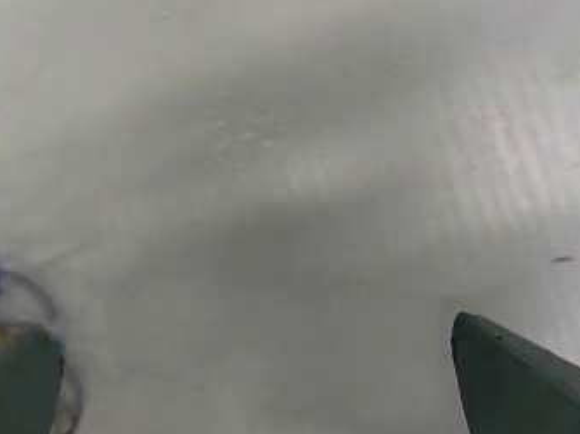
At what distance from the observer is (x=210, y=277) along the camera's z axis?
0.17m

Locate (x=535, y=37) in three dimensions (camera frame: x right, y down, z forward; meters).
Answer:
(0.056, -0.041, 0.157)

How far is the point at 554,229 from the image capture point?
15.9 cm

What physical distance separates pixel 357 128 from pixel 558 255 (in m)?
0.06

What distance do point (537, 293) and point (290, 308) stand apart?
2.32 inches

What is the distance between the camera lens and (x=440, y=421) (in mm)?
165

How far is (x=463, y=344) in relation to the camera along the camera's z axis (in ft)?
0.48

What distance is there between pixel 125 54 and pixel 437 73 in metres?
0.08

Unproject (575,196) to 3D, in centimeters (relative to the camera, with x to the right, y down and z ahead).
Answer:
(6.5, -0.5, 15.8)

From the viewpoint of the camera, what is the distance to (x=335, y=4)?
162 millimetres

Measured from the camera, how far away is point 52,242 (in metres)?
0.17

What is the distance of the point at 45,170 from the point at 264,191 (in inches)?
2.28

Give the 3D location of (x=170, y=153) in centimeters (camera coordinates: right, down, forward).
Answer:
(-3.0, -1.6, 16.9)

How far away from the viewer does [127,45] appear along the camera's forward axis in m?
0.17

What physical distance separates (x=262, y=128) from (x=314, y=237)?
0.097ft

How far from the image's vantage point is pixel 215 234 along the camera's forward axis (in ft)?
0.56

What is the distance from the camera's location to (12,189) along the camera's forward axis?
0.576ft

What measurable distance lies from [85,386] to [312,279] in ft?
0.22
